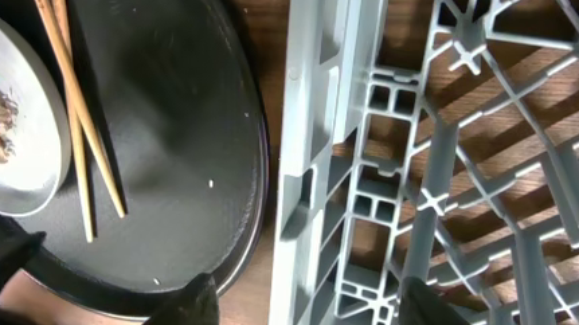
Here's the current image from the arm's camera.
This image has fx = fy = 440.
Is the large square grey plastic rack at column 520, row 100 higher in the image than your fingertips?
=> yes
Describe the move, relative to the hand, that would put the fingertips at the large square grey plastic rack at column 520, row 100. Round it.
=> 0.10 m right / 0.00 m up / 0.12 m forward
